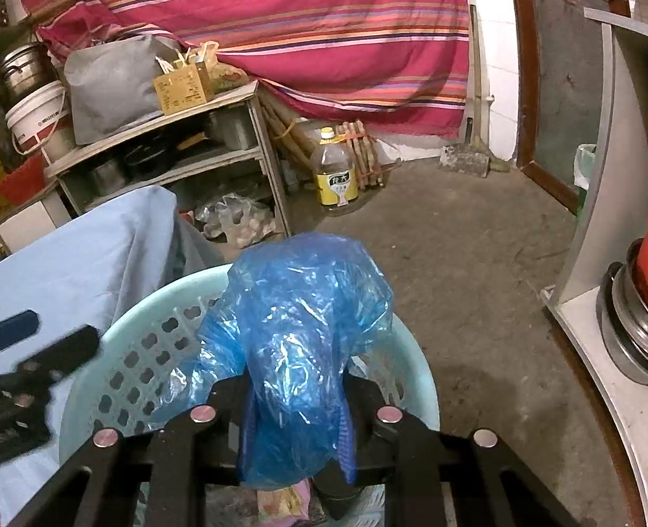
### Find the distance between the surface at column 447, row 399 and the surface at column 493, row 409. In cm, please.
11.9cm.

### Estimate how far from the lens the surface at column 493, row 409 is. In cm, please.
60.1cm.

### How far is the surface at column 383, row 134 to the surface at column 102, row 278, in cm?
134.5cm.

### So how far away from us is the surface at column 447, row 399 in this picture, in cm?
64.7cm.

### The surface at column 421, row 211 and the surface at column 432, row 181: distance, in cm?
26.5cm.

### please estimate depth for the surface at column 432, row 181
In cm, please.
137.1cm.

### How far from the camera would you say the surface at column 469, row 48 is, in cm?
112.7cm.

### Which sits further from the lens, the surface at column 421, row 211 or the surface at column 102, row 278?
The surface at column 421, row 211.

